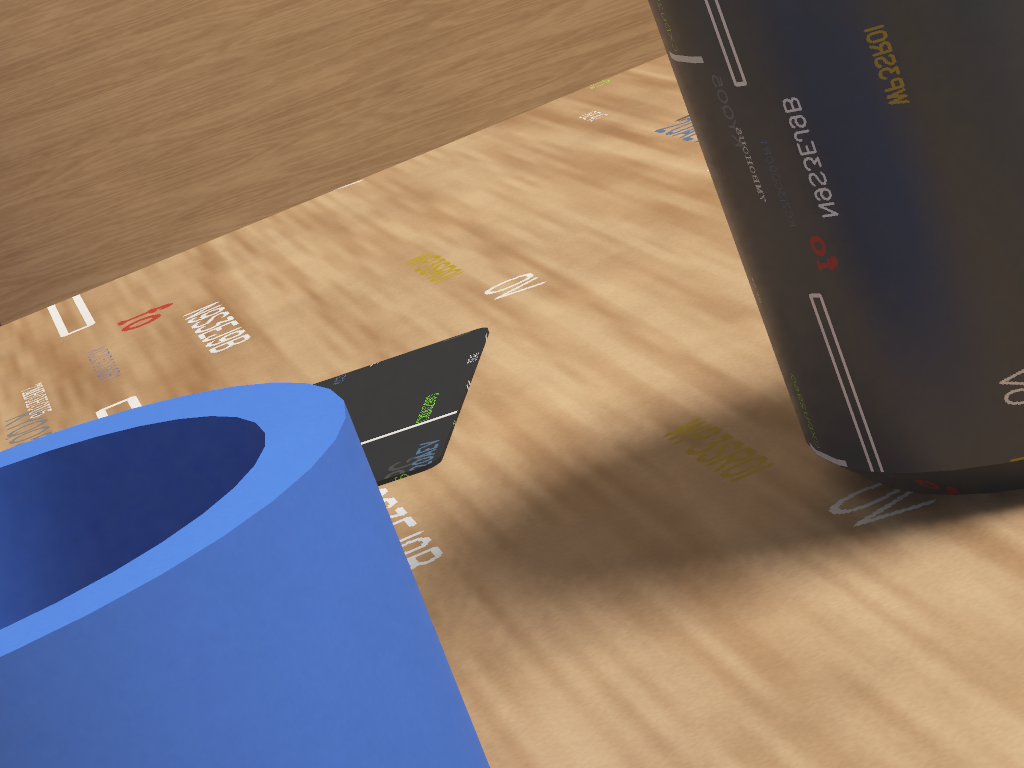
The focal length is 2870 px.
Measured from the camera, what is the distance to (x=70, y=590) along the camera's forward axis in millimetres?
354

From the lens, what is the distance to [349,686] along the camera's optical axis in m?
0.291

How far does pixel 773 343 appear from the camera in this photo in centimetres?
38.0

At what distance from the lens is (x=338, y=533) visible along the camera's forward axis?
0.295m

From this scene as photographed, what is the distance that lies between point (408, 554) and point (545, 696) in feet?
0.268

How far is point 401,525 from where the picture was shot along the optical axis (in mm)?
443

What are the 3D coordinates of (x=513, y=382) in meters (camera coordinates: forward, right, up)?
(0.503, 0.000, 0.000)

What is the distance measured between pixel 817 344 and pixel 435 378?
0.170m

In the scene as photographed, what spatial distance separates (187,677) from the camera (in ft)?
0.908

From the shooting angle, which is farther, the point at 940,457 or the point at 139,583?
the point at 940,457

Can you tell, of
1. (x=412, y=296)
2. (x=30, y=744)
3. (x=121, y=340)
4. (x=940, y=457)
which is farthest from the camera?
(x=121, y=340)

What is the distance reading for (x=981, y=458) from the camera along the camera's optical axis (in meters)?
0.351

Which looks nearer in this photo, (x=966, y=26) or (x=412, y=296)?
(x=966, y=26)

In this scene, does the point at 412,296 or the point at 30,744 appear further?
the point at 412,296

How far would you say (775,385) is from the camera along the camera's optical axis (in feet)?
1.447

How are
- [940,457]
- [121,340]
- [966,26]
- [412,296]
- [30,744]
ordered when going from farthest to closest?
1. [121,340]
2. [412,296]
3. [940,457]
4. [966,26]
5. [30,744]

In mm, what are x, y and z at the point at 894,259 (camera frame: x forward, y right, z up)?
(346, 46, 15)

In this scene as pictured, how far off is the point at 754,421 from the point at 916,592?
93mm

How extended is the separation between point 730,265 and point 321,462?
241 mm

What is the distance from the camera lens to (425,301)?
0.596 m

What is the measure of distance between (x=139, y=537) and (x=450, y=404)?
0.156 meters

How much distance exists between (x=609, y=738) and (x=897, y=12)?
0.090 metres

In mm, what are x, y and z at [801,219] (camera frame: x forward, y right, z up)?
(354, 36, 20)
